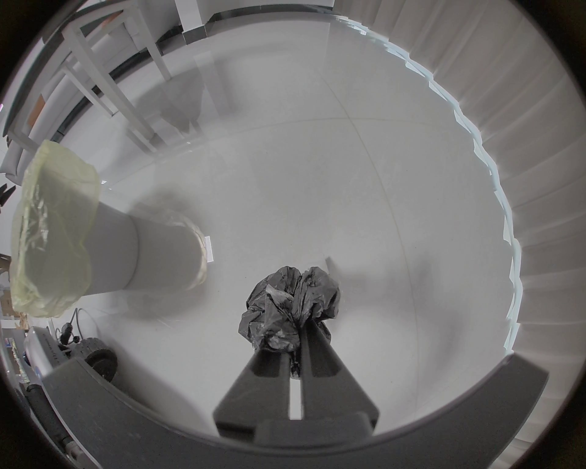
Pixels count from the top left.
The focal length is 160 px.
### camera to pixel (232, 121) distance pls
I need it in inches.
Roughly 12.5 in

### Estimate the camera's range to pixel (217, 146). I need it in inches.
Roughly 11.9 in

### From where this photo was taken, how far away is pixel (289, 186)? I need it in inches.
Roughly 11.4 in

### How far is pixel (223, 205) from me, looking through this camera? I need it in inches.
Roughly 11.0 in

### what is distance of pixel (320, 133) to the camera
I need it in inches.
Roughly 12.4 in

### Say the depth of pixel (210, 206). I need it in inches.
Roughly 10.9 in

